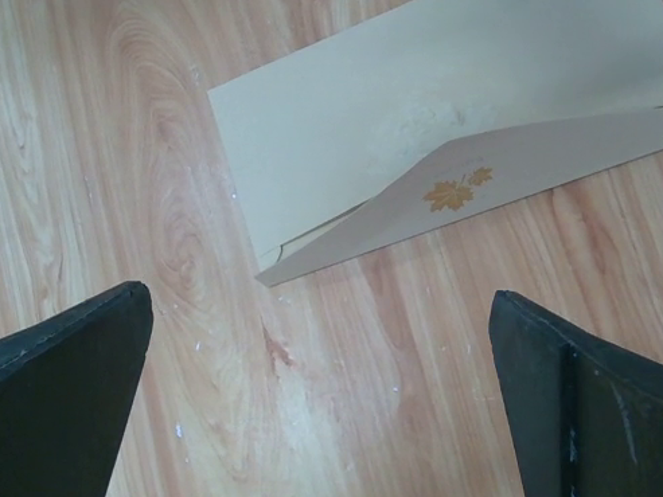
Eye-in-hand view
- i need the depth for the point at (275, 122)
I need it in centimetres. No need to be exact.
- around 30 centimetres
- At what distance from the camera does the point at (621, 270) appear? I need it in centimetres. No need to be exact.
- around 26 centimetres
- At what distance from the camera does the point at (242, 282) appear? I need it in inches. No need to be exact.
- around 12 inches
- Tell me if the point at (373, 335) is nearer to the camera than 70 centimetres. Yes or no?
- yes
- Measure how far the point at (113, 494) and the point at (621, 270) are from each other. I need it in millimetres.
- around 288 millimetres
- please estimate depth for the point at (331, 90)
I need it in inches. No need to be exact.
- around 11 inches
